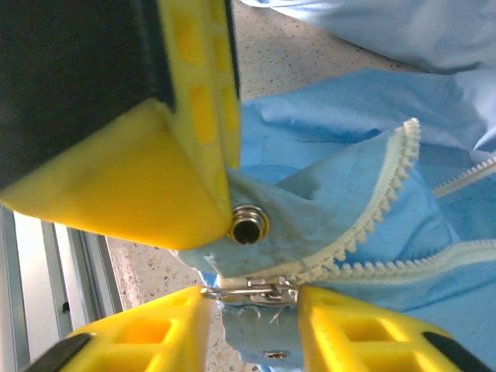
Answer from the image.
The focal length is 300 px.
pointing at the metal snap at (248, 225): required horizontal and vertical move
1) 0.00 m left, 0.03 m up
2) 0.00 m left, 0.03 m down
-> 1
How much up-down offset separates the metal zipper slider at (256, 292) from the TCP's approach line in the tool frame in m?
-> 0.01 m up
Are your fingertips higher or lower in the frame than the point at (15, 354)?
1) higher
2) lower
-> 1
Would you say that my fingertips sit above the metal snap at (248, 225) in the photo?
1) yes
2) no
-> 2
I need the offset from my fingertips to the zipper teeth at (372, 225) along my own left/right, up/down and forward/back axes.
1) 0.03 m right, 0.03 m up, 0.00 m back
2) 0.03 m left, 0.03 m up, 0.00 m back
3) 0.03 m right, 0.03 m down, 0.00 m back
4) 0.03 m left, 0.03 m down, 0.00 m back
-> 1
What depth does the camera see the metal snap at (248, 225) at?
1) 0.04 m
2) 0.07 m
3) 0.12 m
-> 2
